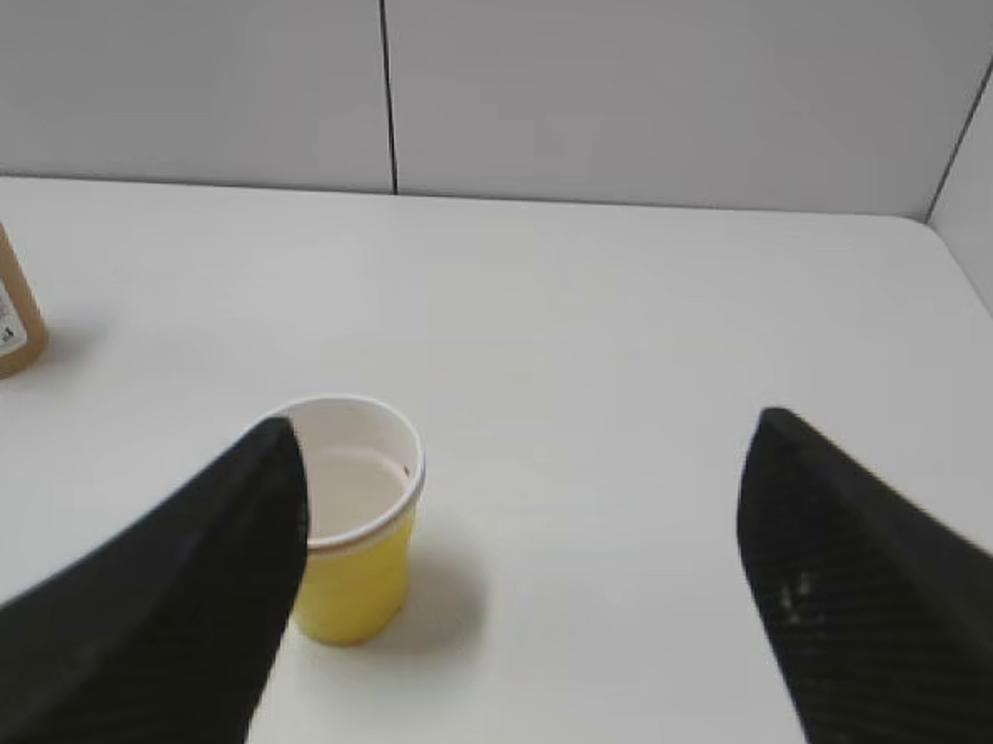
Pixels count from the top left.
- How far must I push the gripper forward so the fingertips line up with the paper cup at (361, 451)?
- 177 mm
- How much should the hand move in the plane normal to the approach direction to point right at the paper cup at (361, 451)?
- left by 64 mm, down by 112 mm
